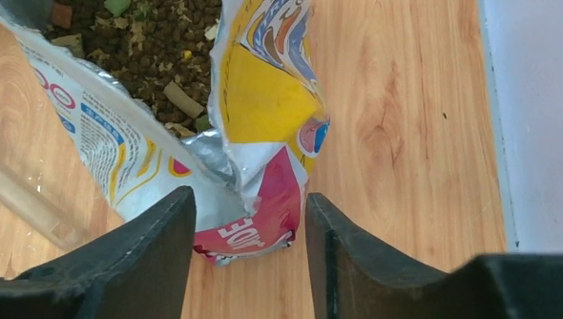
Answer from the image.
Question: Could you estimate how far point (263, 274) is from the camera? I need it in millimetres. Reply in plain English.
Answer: Close to 393 mm.

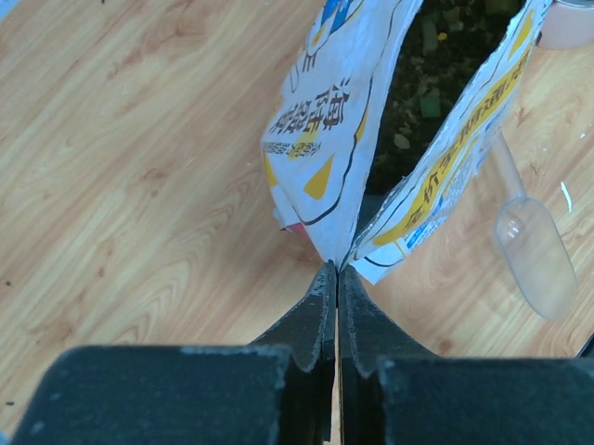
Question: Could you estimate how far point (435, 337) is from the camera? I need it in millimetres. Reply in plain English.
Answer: Close to 402 mm.

